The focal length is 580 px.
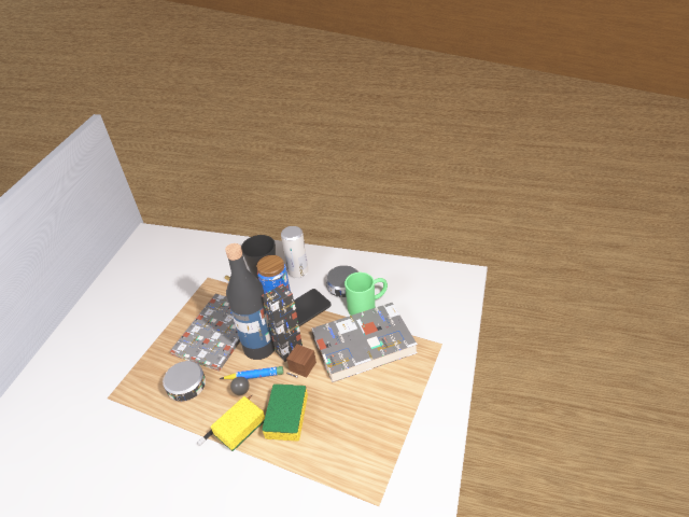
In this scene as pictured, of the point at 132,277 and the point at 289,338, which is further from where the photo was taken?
the point at 132,277

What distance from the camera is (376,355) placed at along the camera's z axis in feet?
4.03

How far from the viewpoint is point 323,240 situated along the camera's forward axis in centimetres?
262.2

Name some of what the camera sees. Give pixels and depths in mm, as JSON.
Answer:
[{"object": "bottle", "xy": [248, 307], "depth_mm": 1167}, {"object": "book", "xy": [209, 336], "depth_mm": 1327}, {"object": "can", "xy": [338, 279], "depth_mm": 1401}]

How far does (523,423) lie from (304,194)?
154.6cm

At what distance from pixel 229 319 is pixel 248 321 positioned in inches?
7.18

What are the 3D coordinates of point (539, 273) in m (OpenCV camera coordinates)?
(0.807, 0.060, 2.376)

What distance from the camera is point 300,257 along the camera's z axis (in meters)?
1.42

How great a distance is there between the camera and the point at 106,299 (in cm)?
145.7

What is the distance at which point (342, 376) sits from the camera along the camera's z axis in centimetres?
122.5

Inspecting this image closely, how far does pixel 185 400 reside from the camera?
3.969 feet

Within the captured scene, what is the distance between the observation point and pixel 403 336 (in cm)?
126.2

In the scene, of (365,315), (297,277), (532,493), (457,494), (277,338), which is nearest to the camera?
(457,494)

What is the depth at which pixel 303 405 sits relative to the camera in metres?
1.16

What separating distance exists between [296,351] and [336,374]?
0.10 metres

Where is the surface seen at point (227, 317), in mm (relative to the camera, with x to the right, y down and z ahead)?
(-278, 139, 1367)

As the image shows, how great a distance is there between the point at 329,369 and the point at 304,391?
0.07 meters

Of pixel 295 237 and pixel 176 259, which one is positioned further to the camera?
pixel 176 259
